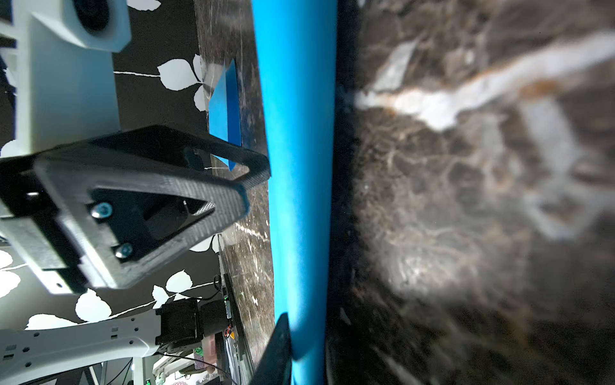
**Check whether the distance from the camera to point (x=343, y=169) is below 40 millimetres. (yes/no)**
No

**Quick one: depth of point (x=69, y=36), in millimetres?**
Looks like 91 millimetres.

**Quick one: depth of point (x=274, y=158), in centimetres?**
Maybe 6.7 centimetres.

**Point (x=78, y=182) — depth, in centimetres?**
Estimated at 8.2 centimetres.

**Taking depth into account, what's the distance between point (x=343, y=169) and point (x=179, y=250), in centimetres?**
I get 9.0 centimetres.

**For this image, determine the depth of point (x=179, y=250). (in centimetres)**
About 11.0 centimetres.

